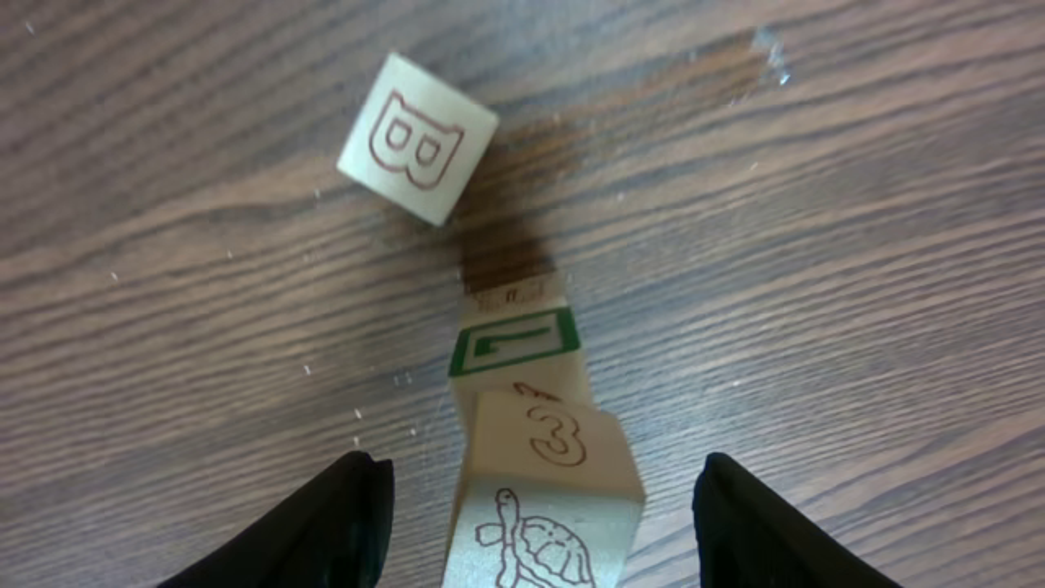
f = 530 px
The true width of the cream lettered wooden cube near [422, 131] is 2.9 centimetres.
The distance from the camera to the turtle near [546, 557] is 8.7 centimetres.
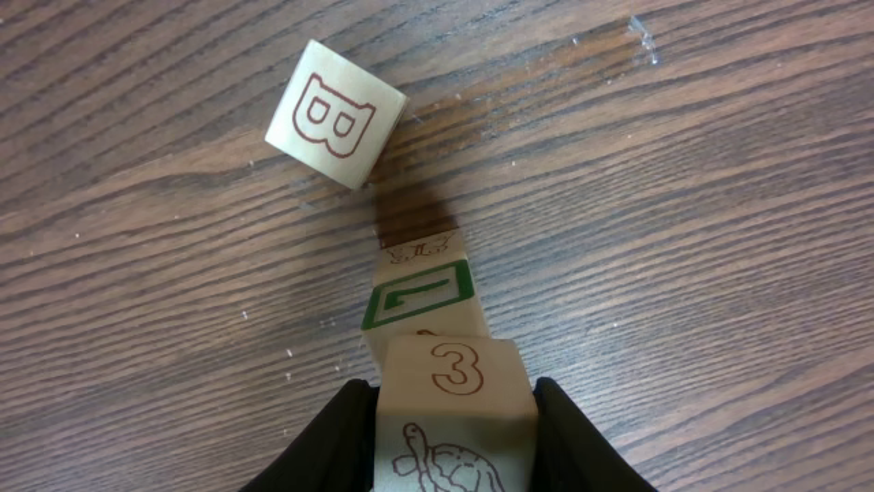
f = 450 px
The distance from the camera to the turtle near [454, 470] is 8.1 centimetres.
